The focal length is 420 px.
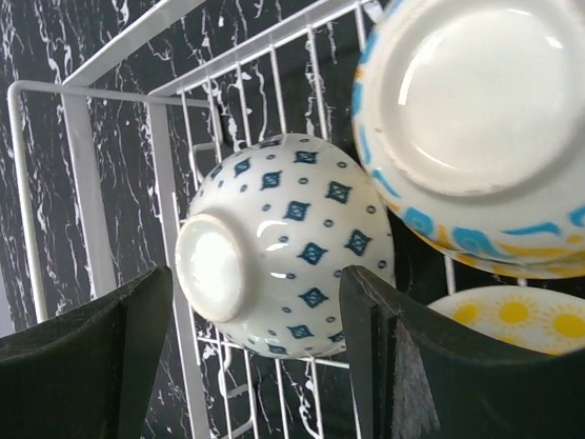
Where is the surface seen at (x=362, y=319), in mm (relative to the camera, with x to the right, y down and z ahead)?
(20, 28, 117)

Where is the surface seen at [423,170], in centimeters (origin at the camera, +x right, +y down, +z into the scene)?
(3.6, -1.4, 11.5)

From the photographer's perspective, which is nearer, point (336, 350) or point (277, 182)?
point (277, 182)

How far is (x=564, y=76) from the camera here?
94mm

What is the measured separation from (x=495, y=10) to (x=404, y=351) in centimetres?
8.3

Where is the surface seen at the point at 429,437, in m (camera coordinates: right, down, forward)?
(0.024, 0.038, 0.071)

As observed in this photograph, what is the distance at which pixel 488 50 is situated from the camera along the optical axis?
0.339 ft

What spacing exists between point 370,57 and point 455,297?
9.6 cm

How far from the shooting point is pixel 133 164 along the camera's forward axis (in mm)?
400

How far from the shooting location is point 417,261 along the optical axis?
0.741 feet

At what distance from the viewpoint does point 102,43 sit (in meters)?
0.410

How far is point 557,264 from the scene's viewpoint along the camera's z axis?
13.0 cm

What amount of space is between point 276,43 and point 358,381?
16.7 cm

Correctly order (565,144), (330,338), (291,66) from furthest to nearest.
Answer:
(291,66) > (330,338) > (565,144)

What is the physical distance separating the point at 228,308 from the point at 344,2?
0.140 meters

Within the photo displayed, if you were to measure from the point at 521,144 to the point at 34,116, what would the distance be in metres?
0.618

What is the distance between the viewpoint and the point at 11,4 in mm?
554

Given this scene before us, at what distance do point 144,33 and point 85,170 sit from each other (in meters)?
0.095

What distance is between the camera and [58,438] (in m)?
0.067

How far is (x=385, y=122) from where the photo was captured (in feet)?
0.394

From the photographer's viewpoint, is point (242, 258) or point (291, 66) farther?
point (291, 66)

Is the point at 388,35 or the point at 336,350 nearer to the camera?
the point at 388,35

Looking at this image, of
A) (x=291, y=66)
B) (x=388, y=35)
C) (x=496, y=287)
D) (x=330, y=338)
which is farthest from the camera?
(x=291, y=66)
